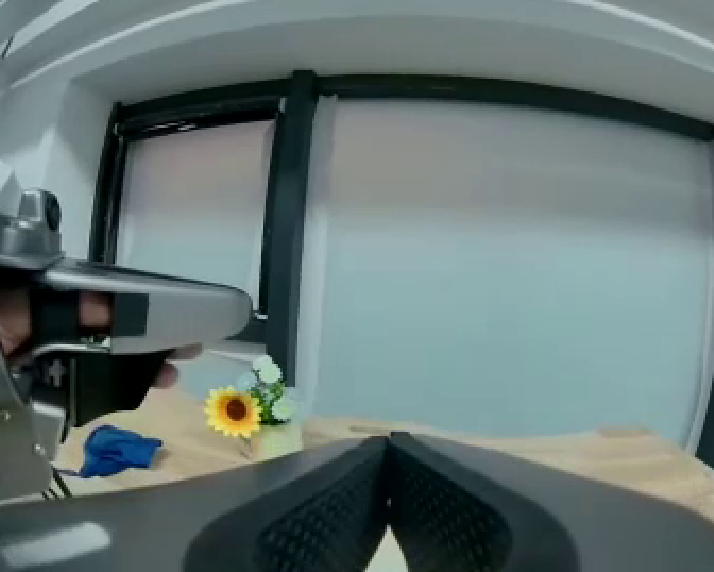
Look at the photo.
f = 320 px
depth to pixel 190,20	31.4 inches.
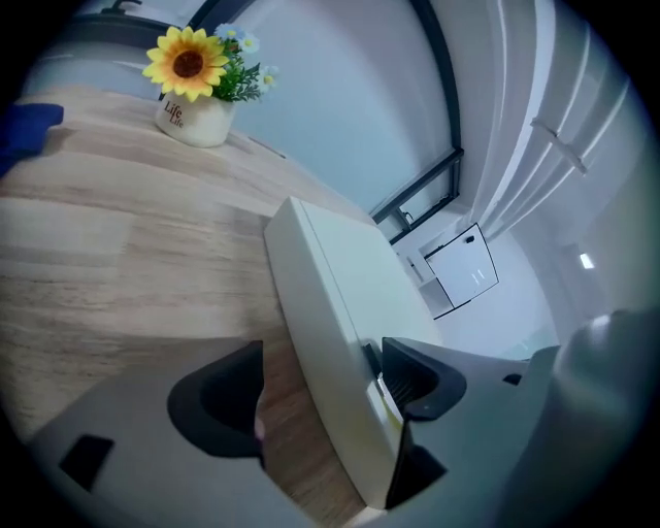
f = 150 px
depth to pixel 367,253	5.5 inches.
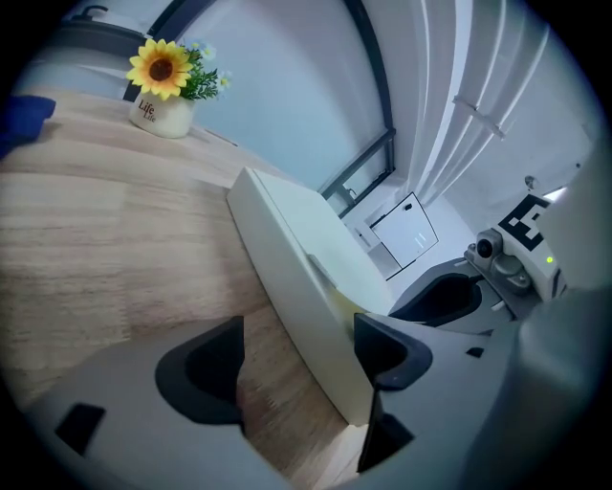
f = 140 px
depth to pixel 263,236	5.6 inches.
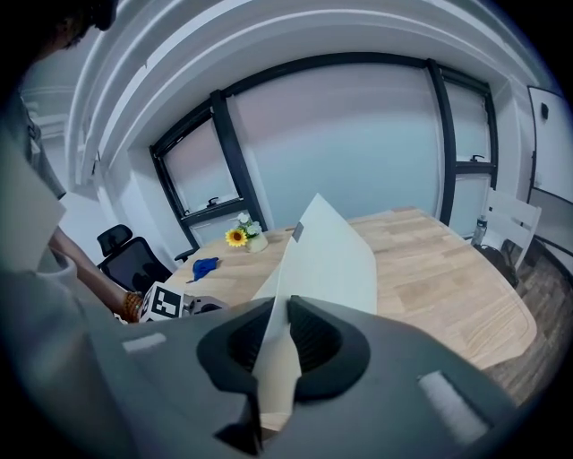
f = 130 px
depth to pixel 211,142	35.3 inches.
